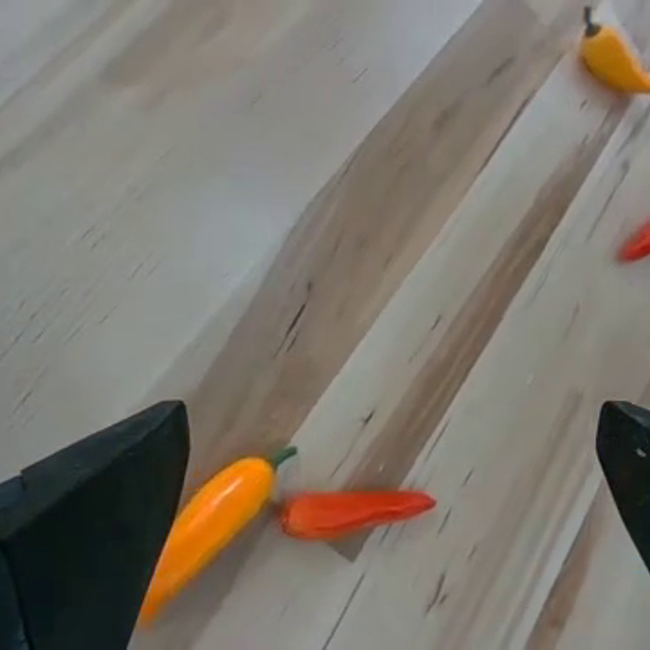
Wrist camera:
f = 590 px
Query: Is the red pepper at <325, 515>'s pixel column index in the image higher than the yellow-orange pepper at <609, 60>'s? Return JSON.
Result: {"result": "no"}
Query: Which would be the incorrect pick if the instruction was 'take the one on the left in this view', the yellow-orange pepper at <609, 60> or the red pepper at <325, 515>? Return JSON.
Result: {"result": "the yellow-orange pepper"}
